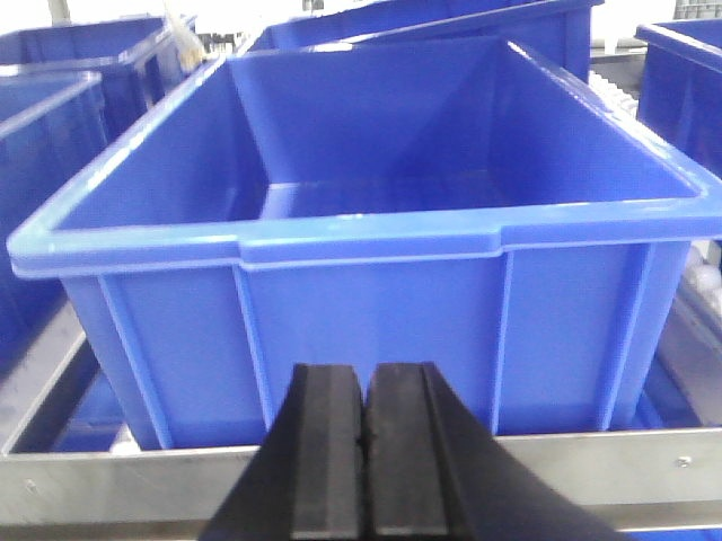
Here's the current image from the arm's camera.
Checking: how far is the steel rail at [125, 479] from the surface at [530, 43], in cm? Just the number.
61.9
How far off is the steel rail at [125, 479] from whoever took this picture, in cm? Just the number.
34.0
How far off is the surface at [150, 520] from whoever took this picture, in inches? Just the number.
14.0
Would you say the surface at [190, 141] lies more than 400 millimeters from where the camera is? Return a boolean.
True
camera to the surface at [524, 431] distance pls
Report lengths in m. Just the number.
0.344
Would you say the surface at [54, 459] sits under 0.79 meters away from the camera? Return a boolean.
True
